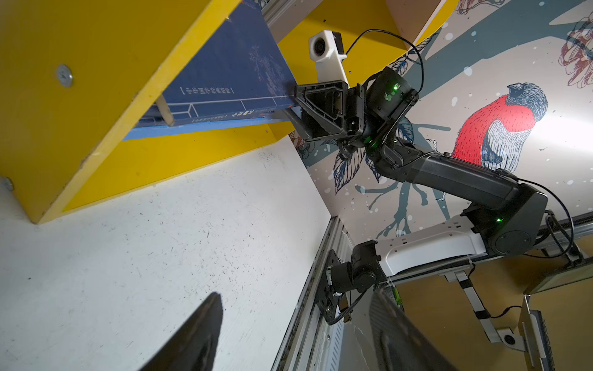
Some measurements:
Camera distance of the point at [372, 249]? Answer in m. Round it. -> ~0.48 metres
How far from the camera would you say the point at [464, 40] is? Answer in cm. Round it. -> ~57 centimetres
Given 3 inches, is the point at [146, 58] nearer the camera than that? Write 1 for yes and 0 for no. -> 0
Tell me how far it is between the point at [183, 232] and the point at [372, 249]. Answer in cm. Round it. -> ~39 centimetres
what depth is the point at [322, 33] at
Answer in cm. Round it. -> ~29 centimetres
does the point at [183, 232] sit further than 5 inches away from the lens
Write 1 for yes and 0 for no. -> 1
